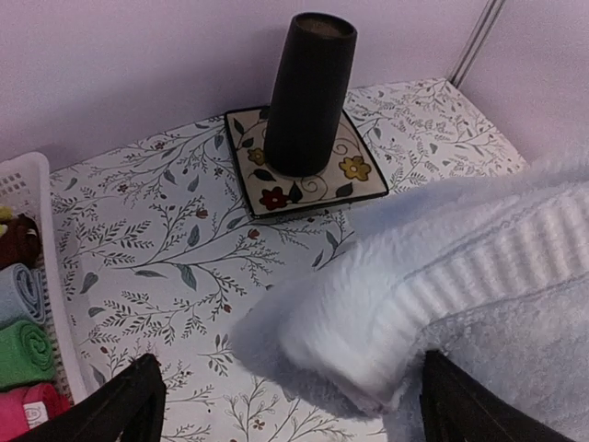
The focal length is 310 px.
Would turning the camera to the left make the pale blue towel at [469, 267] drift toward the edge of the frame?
Yes.
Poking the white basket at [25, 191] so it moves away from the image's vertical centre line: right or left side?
Right.
